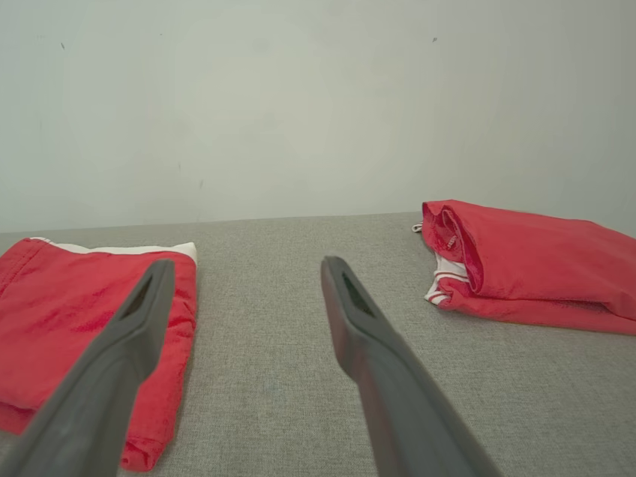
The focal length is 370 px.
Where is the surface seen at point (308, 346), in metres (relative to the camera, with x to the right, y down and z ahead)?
(-0.007, 0.079, 0.265)

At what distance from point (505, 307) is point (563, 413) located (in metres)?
0.083

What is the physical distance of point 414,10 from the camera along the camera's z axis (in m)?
0.566

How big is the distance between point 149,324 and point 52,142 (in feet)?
2.307

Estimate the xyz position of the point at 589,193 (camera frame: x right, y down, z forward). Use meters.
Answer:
(0.460, -0.075, 0.698)

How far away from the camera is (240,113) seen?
60.5 cm

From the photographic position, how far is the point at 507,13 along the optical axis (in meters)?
0.577

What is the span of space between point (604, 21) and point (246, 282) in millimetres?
643

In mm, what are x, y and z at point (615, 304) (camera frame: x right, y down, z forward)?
(217, 49, 295)

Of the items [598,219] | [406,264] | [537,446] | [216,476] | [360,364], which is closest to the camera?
[360,364]

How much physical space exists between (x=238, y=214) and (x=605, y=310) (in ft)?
1.740

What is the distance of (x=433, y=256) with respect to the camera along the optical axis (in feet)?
1.265

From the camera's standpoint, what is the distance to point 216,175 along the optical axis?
64.2 centimetres

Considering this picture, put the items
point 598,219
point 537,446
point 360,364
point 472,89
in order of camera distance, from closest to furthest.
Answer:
point 360,364 < point 537,446 < point 472,89 < point 598,219

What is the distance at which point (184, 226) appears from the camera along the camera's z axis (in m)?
0.465

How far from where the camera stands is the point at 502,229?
34.7 cm

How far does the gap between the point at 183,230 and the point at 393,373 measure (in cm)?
41.9

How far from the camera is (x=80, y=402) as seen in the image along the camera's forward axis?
57mm

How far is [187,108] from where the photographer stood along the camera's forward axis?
59.4 cm

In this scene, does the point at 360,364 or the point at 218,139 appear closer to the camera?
the point at 360,364

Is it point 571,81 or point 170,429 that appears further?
point 571,81

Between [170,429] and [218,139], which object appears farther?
[218,139]

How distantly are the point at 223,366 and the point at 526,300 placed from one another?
23.0 cm
